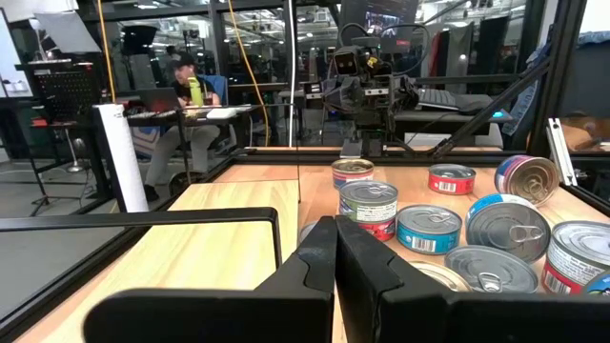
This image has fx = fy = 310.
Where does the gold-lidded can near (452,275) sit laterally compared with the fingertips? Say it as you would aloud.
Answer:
Right: thirteen centimetres.
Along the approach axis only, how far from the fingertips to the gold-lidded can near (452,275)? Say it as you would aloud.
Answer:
Fifteen centimetres.
